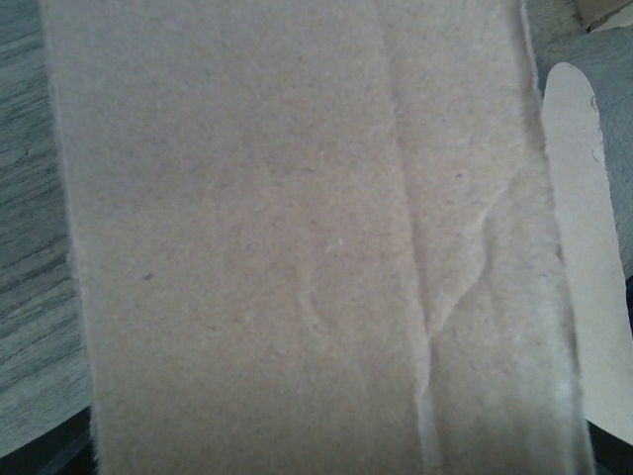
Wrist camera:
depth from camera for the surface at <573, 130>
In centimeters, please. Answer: 32.0 centimeters
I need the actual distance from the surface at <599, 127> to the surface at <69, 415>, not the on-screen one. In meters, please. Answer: 0.437 meters
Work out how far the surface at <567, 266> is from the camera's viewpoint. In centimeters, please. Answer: 30.8 centimeters
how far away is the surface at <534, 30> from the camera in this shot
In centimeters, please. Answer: 31.4 centimeters
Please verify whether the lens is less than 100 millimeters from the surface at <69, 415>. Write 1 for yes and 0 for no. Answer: 0
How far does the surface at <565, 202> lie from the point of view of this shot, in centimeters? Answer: 31.2 centimeters
